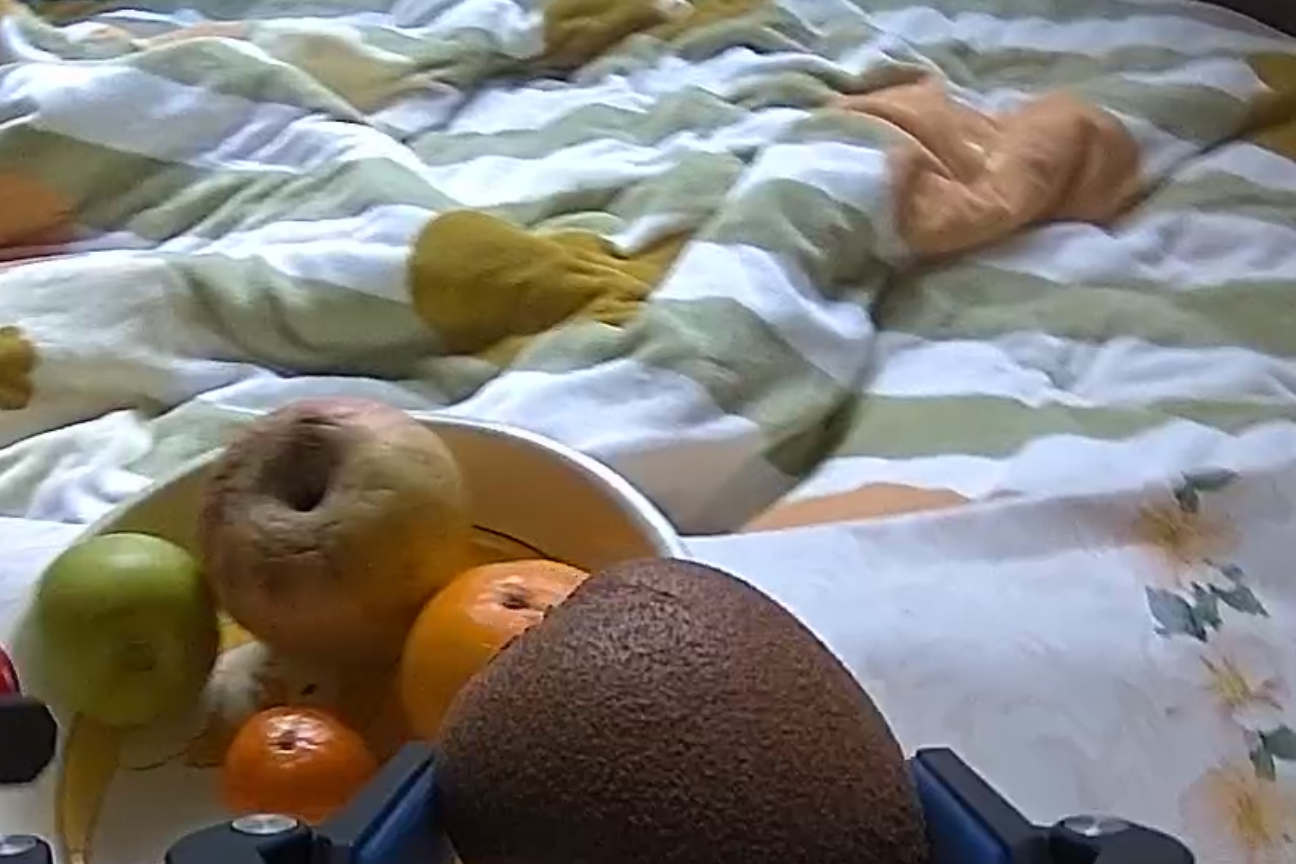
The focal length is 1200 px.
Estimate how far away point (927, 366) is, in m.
0.704
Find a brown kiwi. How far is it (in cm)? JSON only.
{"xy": [676, 791], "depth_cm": 11.1}
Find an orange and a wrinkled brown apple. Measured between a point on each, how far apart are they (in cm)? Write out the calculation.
Orange: pixel (294, 762), depth ~ 25.7 cm
Wrinkled brown apple: pixel (337, 502), depth ~ 28.0 cm
Difference in the image plane ~ 5.9 cm
Depth difference = 28.0 - 25.7 = 2.3 cm
Straight-line distance = sqrt(difference in the image plane**2 + depth difference**2) = sqrt(5.9**2 + 2.3**2) = 6.3 cm
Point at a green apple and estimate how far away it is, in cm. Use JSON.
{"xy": [124, 617], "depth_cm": 27.9}
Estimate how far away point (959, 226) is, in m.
0.769
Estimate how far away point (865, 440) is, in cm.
65.2
